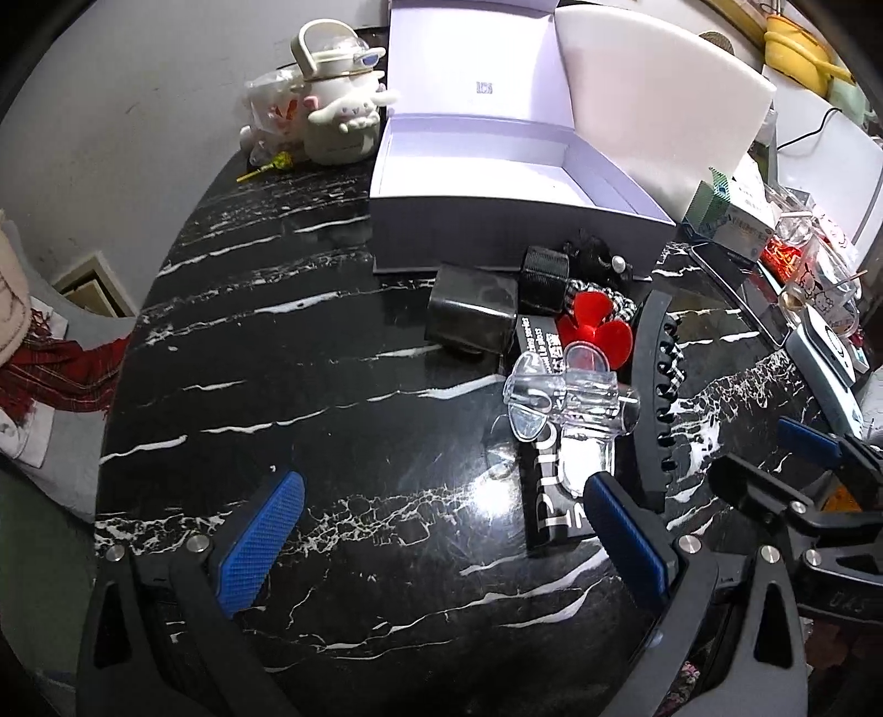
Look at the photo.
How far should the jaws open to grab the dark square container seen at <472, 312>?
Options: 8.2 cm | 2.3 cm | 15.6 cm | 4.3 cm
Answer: 4.3 cm
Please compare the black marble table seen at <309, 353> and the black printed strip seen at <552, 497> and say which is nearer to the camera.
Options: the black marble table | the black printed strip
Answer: the black printed strip
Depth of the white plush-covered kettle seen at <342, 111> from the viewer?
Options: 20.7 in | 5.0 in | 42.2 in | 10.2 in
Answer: 10.2 in
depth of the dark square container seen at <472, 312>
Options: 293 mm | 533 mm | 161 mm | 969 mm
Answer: 161 mm
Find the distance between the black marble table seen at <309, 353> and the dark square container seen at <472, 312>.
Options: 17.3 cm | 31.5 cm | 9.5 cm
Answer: 9.5 cm
